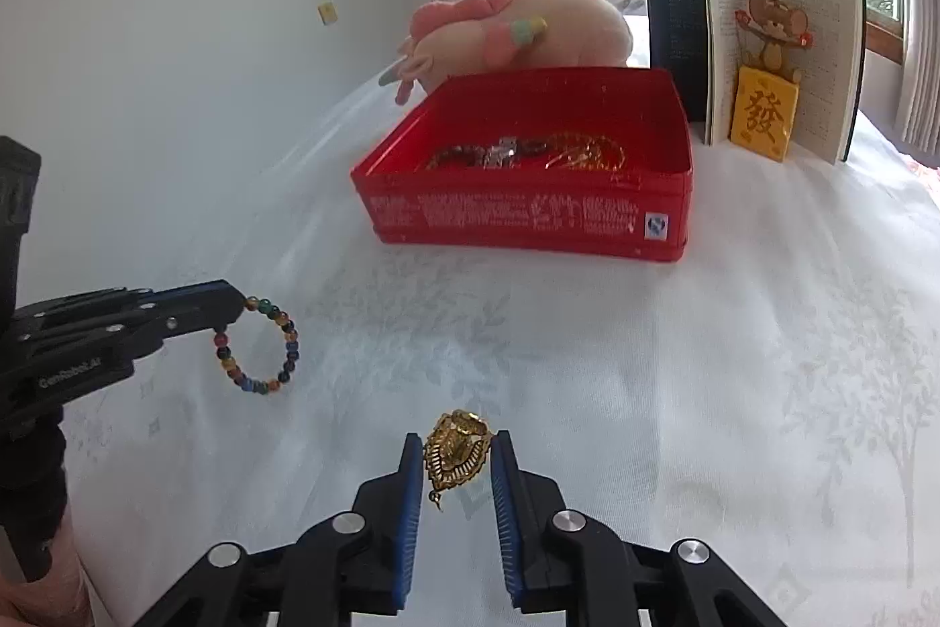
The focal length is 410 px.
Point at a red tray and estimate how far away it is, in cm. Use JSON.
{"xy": [629, 213], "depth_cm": 23.4}
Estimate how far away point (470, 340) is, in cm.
25.5
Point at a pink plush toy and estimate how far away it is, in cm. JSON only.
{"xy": [547, 25], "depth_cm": 35.7}
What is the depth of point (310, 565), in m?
0.065
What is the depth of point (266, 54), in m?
1.026
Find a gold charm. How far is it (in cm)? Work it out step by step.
Position in the image: (457, 443)
Opposite edges: (432, 486), (478, 416)
Apparent size = sqrt((478 - 432)**2 + (486 - 416)**2) = 84 px
Physical size ~ 2.7 cm
Distance = focal length * physical size / apparent size = 410 * 2.7 / 84 = 13.2 cm
